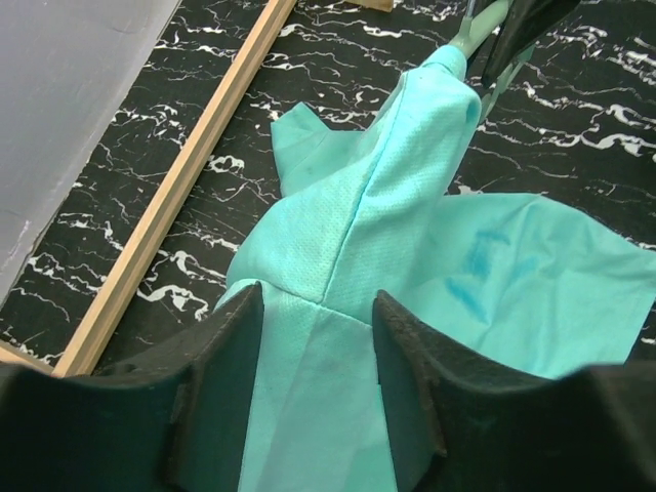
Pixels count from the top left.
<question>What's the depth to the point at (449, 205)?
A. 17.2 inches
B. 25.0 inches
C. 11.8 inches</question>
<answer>A. 17.2 inches</answer>
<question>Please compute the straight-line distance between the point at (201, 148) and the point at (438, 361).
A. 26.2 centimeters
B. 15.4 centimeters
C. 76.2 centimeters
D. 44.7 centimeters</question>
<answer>D. 44.7 centimeters</answer>
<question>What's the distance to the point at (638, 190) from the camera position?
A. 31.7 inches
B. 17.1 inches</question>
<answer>B. 17.1 inches</answer>
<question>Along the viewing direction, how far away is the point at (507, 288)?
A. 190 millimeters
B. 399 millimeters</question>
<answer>B. 399 millimeters</answer>
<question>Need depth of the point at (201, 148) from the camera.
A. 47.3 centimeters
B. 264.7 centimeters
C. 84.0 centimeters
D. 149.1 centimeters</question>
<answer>A. 47.3 centimeters</answer>
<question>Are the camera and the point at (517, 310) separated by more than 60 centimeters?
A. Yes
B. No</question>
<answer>B. No</answer>
